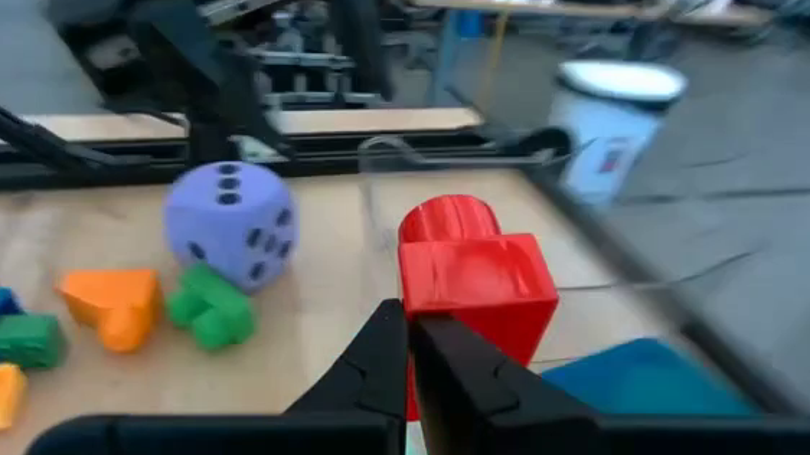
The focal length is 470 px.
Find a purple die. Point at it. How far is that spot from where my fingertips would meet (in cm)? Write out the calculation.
Where the fingertips would meet: pixel (405, 316), depth ≈ 10.9 cm
Purple die: pixel (231, 210), depth ≈ 33.0 cm
Forward = object depth - fingertip depth = 33.0 - 10.9 = 22.1 cm
Right of the fingertips ≈ -10.2 cm
Down from the fingertips ≈ -3.7 cm
Distance = √(forward² + right² + down²) = √(22.1² + (-10.2)² + (-3.7)²) = 24.6 cm
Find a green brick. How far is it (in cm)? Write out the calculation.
Location: (26, 340)
Edges: (26, 314), (26, 367)
Span in the image = 367 - 314 = 53 px
True span ≈ 3.4 cm
Depth = focal length · true span / span in the image = 470 · 3.4 / 53 = 30.2 cm
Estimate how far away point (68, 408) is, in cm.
28.4
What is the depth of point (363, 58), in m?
0.226
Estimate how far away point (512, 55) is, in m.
3.739
